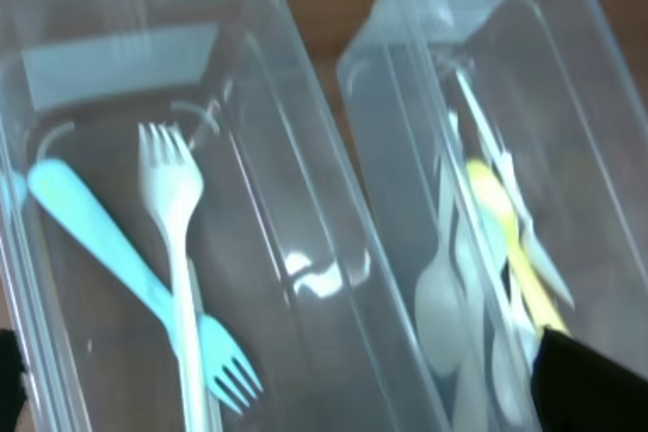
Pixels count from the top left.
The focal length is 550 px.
Making a two-panel strip of the pale blue fork at x=65, y=196 and the yellow spoon at x=492, y=196 arranged as they are in the photo, which panel goes on the left, the yellow spoon at x=492, y=196 or the pale blue fork at x=65, y=196?
[a] the pale blue fork
[b] the yellow spoon
[a]
If a cursor that belongs on the pale blue fork at x=65, y=196 sat on the yellow spoon at x=492, y=196 instead, which way would it be off, right or left?
[a] right
[b] left
[a]
If this photo were flipped top-to-bottom, on which side of centre would the white fork at x=170, y=179 be: left or right?
[a] left
[b] right
[a]
Which way does the white fork at x=170, y=179 travel if it's shoved inward, toward the photo's middle, left or right?
[a] right
[b] left
[a]
